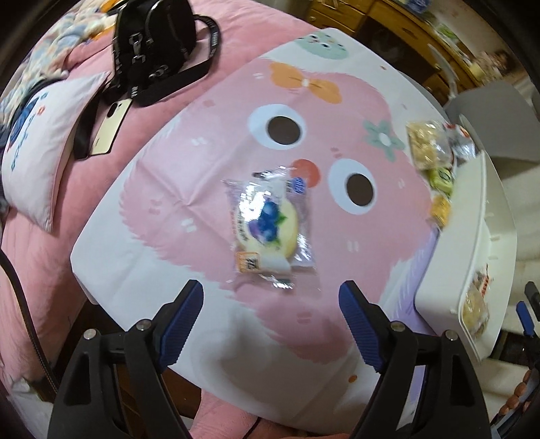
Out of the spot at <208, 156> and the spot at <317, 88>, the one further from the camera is the spot at <317, 88>.
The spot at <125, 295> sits 6.8 inches from the camera.
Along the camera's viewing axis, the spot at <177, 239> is 7.4 inches out.
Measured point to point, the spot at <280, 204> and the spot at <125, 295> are 7.2 inches apart.
